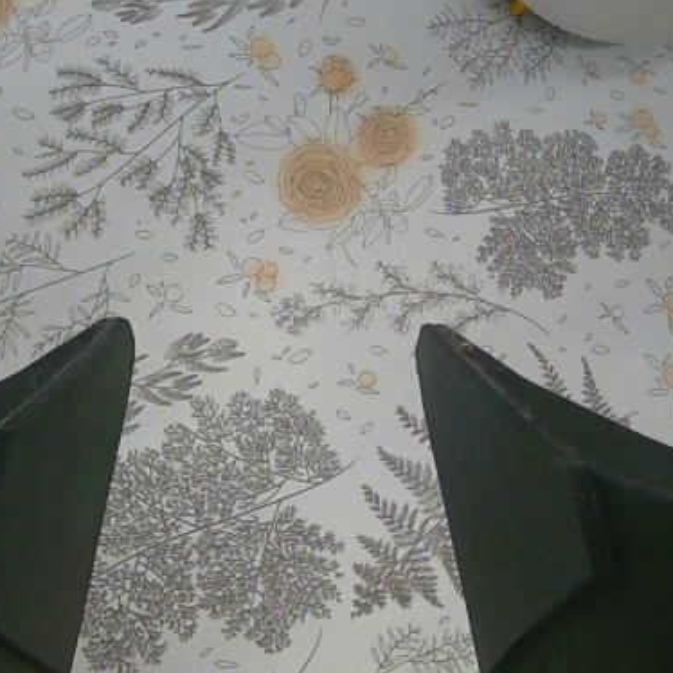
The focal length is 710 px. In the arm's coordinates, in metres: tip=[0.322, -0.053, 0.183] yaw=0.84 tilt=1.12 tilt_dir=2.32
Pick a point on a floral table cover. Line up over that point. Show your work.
Floral table cover: pixel (195, 74)
Where the gripper would land: (210, 378)
Offset right in the image: about -0.011 m
Offset up in the image: about 0.140 m
Image right, in the arm's axes = (cos(yaw), sin(yaw)) = (cos(0.84), sin(0.84)) = (0.667, 0.745)
Image up, in the arm's axes = (-sin(yaw), cos(yaw)) = (-0.745, 0.667)
Move = offset right * image right + offset up * image up = -0.011 * (0.667, 0.745) + 0.140 * (-0.745, 0.667) = (-0.112, 0.085) m
Target = tip + move = (0.322, -0.053) + (-0.112, 0.085) = (0.210, 0.032) m
Length of the move = sqrt((-0.112)^2 + 0.085^2) = 0.141 m
Lined up before the move (within 0.02 m)? 0.141 >= 0.02, so no
